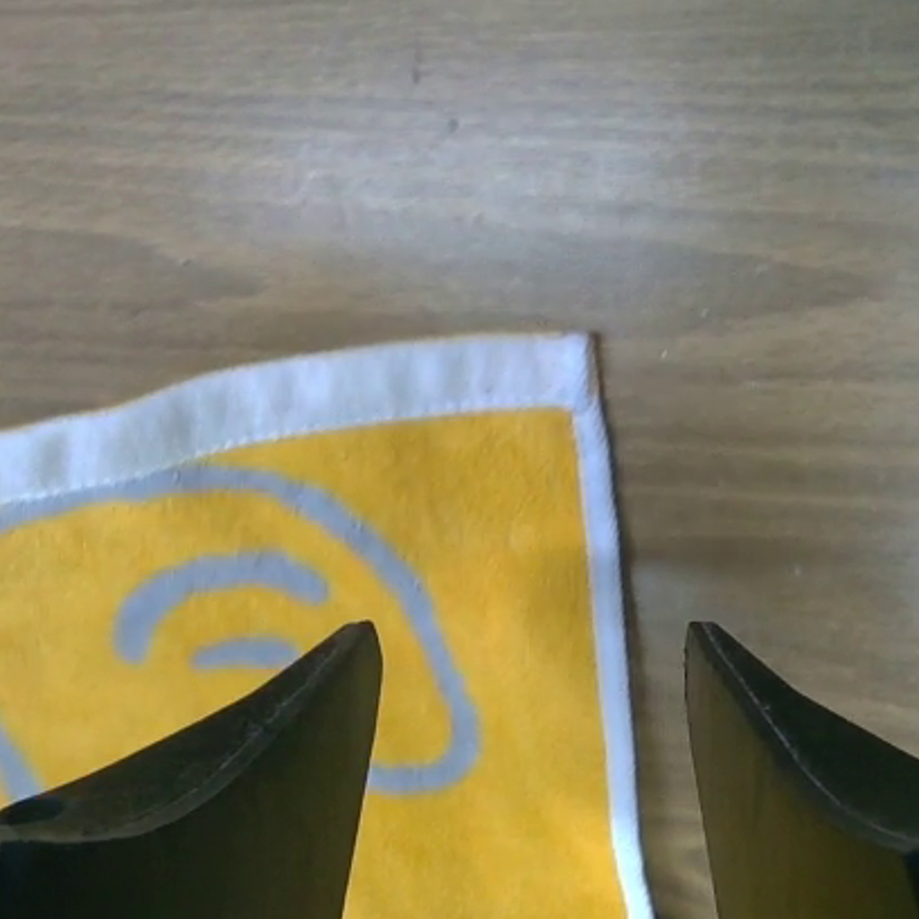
Input: How much more must the gripper move forward for its fingers to be level with the towel near [70, 586]? Give it in centimetres.
Output: Around 5.6 centimetres
Input: Am I to the right of the towel near [70, 586], meaning I should slide left?
Output: Yes
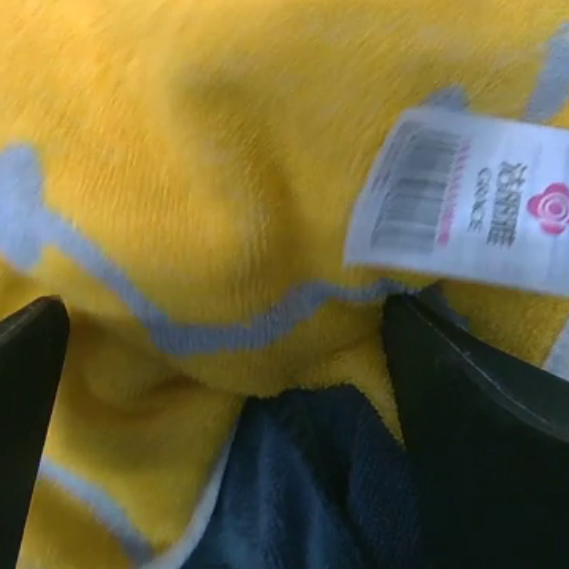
Input: How much more must the gripper move forward for its fingers to be level with the towel near [137, 64]? Give it in centimetres.
Output: Around 1.5 centimetres
Input: Am I to the right of the towel near [137, 64], meaning I should slide left?
Output: Yes
